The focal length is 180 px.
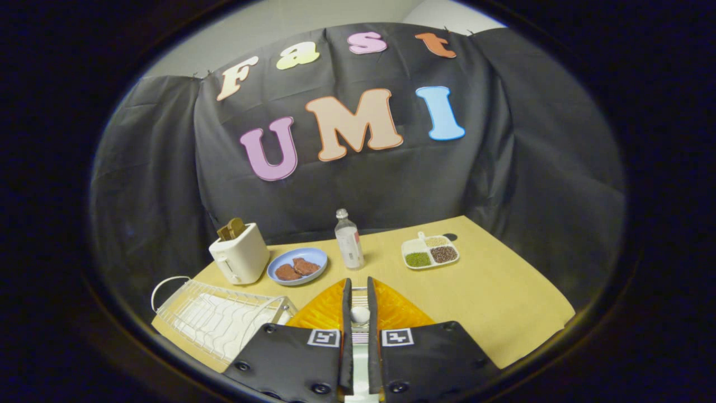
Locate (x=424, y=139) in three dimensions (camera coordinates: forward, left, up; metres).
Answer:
(0.681, -0.266, 0.328)

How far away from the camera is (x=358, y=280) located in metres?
0.46

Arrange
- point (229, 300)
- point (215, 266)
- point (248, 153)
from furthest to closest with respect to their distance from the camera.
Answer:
point (248, 153) → point (215, 266) → point (229, 300)

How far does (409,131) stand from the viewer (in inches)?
26.61

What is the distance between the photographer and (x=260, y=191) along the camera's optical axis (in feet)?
2.57

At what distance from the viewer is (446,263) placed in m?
0.42

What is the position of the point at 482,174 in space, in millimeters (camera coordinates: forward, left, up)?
(701, -562, 181)

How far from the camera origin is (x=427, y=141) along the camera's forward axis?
0.68 m

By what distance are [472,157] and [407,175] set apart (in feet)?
1.03

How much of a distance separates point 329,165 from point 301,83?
49.0 centimetres

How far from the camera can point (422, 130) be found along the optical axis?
26.34 inches

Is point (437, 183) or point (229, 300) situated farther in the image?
point (437, 183)

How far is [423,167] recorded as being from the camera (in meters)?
0.72

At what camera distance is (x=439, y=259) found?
43.9 cm

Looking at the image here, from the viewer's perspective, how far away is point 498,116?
0.59 m

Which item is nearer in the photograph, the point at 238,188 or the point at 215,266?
the point at 215,266

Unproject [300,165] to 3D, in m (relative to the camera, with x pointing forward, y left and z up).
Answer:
(0.742, 0.259, 0.210)

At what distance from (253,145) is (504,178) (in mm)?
1209

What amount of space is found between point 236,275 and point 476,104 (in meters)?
1.24

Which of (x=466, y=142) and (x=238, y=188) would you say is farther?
(x=238, y=188)

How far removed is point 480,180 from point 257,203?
3.524 ft

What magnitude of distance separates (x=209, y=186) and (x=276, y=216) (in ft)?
1.60

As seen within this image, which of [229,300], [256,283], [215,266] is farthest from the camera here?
[215,266]
